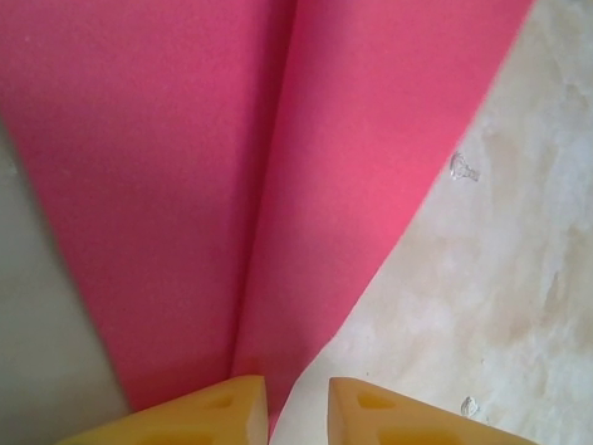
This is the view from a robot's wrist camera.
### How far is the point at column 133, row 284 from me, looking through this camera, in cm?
7.5 centimetres from the camera.

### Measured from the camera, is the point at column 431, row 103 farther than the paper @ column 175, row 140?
Yep.

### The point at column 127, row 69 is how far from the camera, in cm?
Approximately 7.1 centimetres.

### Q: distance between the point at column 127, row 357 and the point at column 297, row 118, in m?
0.048 metres

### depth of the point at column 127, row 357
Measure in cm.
It's roughly 7.7 centimetres from the lens.

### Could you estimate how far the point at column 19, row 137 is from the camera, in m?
Maybe 0.064 metres.

